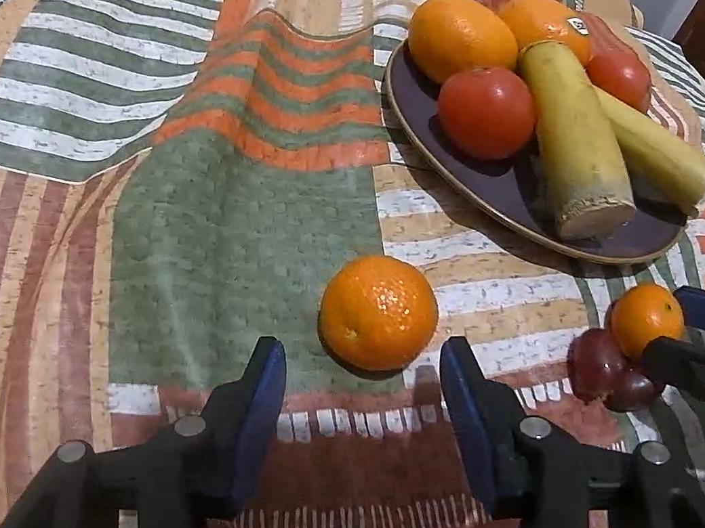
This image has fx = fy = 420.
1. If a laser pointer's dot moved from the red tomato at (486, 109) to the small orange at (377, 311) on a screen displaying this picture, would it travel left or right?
left
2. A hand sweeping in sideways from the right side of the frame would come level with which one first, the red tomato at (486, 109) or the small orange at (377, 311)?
the red tomato
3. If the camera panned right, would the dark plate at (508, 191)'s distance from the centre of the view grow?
no
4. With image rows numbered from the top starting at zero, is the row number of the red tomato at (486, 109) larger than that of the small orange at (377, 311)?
no
